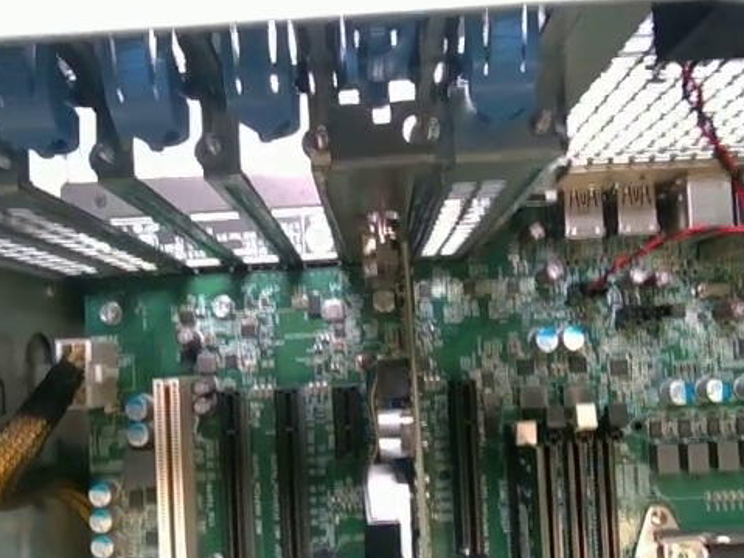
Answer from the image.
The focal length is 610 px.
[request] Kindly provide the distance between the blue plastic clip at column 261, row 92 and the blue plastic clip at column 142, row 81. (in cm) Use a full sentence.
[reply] Taking depth into account, the blue plastic clip at column 261, row 92 and the blue plastic clip at column 142, row 81 are 2.0 cm apart.
